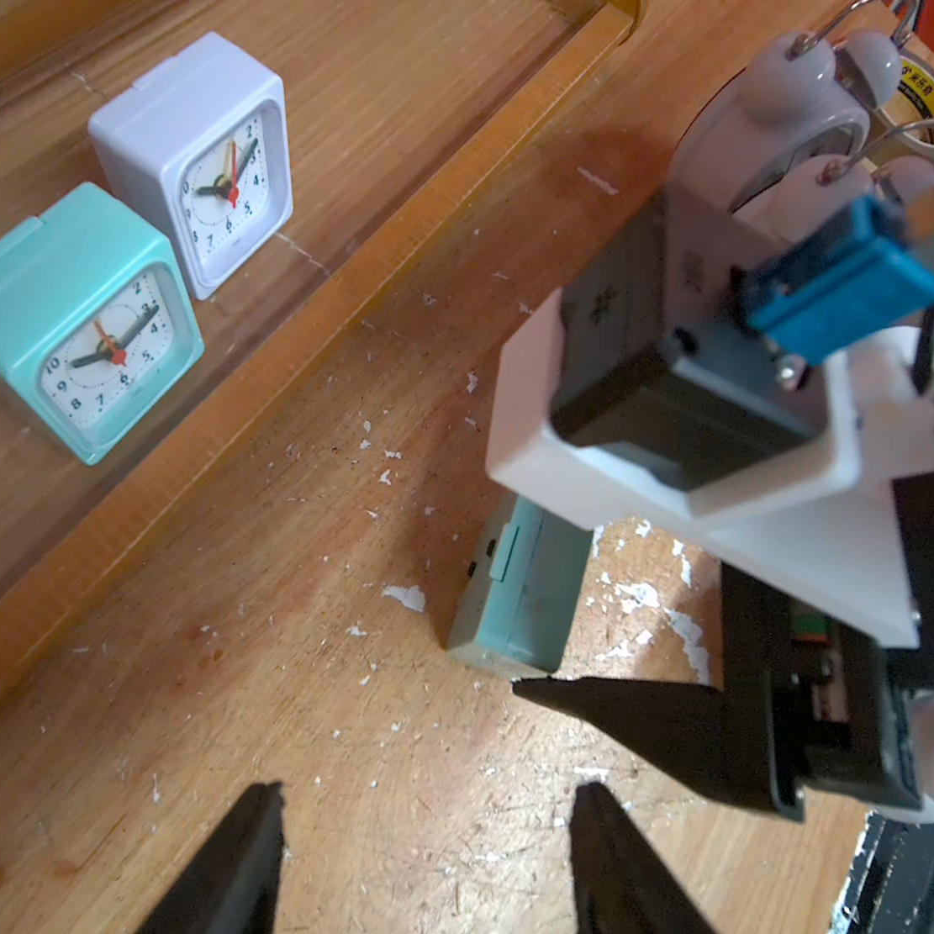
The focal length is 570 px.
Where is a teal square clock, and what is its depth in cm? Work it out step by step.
Position in the image: (66, 313)
Edges: (7, 388), (159, 231)
Apparent size = sqrt((159 - 7)**2 + (388 - 231)**2) = 219 px
Physical size ~ 5.9 cm
Depth = focal length * physical size / apparent size = 570 * 5.9 / 219 = 15.4 cm
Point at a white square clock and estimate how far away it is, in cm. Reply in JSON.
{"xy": [189, 138], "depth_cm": 17.9}
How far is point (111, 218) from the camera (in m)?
0.165
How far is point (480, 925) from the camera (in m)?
0.211
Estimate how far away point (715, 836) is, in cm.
24.3
